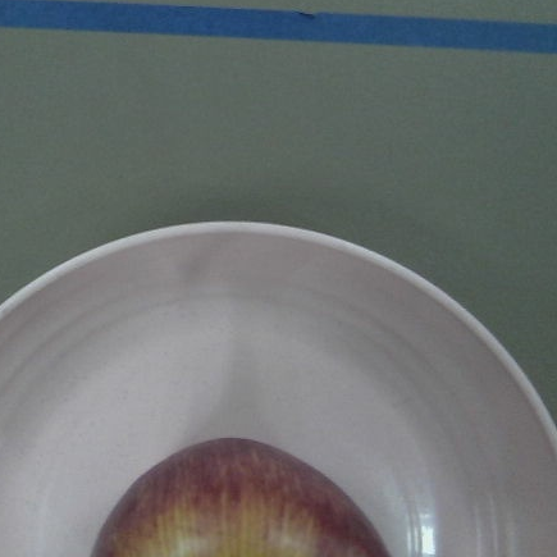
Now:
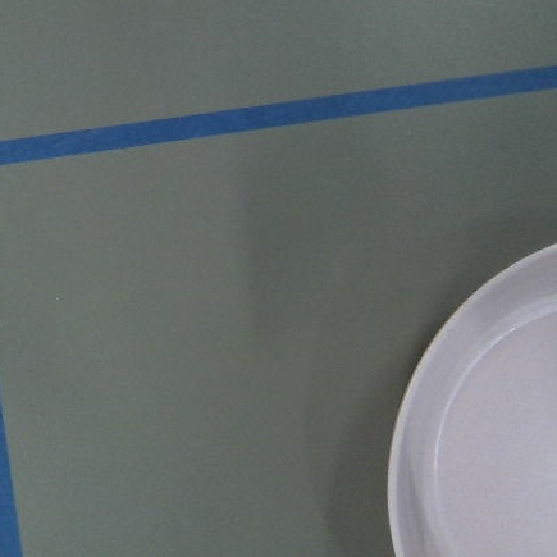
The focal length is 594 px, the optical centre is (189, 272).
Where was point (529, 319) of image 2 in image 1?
[164, 325]
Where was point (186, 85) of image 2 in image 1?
out of view
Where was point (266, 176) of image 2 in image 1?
out of view
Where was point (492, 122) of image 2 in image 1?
[185, 65]
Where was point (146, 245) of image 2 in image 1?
out of view
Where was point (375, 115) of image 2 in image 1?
[35, 30]
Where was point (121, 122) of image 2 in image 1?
out of view
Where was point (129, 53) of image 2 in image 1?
out of view
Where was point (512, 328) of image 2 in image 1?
[139, 333]
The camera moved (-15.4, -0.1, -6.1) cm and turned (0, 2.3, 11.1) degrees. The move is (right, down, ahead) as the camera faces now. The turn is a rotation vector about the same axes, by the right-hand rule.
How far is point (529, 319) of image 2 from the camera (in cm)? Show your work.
Match in image 1: (164, 325)
Lens distortion: small
Without the rotation = (164, 325) rotated by (0, -2.3, -11.1) degrees = (151, 331)
Parallax in x = 151 - 529 = -378 px
Pixels from centre = 151 - 189 = -38 px
Depth = (focal length * move right - pixels from centre * move ahead) / parallax = (594 * (-15.4) - (-38) * (-6.1)) / (-378) = (-9147.6 - 231.8) / (-378) = -9379.4 / (-378) = 24.8 cm
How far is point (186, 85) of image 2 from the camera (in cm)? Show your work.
Match in image 1: out of view, so can't triangulate
Estimated depth ≈ 25.4 cm
